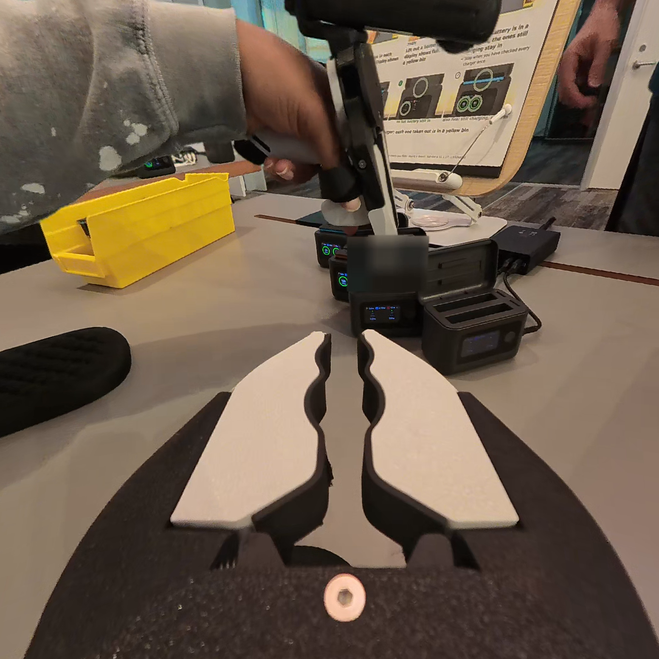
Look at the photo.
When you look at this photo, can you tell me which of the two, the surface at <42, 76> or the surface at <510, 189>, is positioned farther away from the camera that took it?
Comparing how far the surface at <42, 76> and the surface at <510, 189> are from the camera, the farther is the surface at <510, 189>.
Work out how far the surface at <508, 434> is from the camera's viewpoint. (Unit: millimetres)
The depth of the surface at <508, 434> is 78 millimetres.
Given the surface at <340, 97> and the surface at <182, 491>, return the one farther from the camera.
Between the surface at <340, 97> and the surface at <182, 491>, the more distant from the lens is the surface at <340, 97>.
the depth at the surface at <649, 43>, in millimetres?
The surface at <649, 43> is at a depth of 2702 millimetres.
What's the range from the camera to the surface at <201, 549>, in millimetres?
The surface at <201, 549> sits 57 millimetres from the camera.
